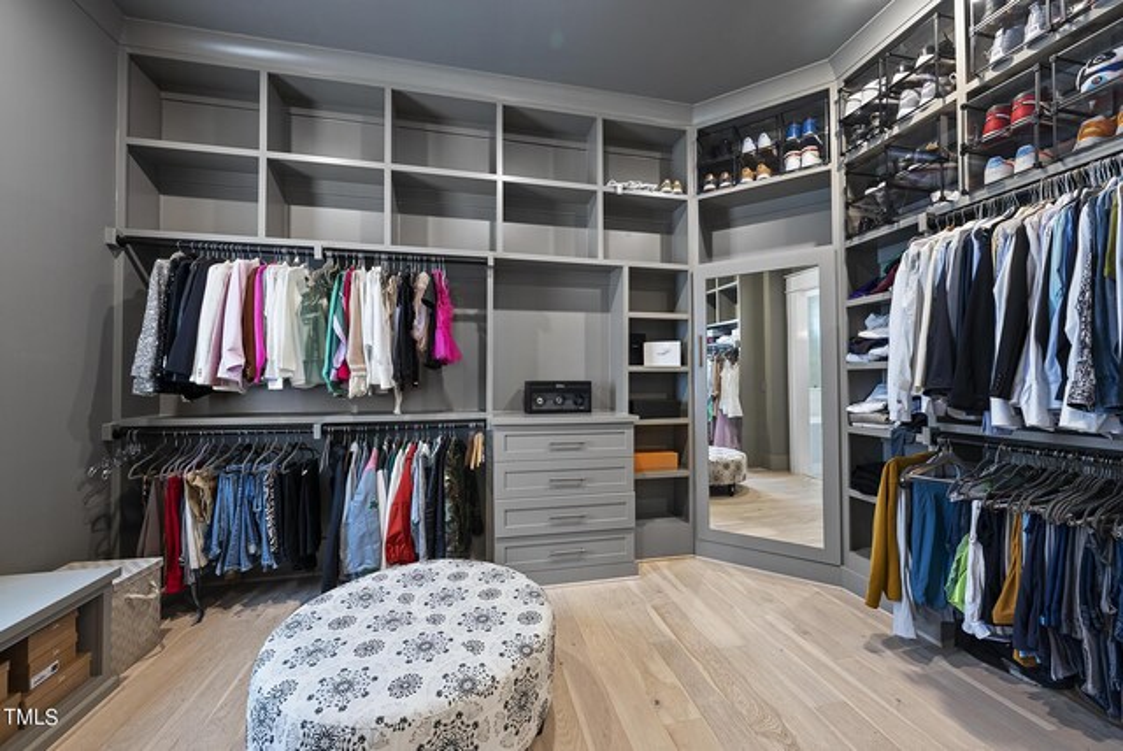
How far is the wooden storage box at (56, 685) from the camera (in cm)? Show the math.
Opposite edges: (23, 709), (91, 660)
Real size ≈ 27.1 cm
Size in the image = √((91 − 23)² + (709 − 660)²) = 84 px
Focal length ≈ 450 px
Distance = focal length × real size / size in the image = 450 × 27.1 / 84 = 145.2 cm
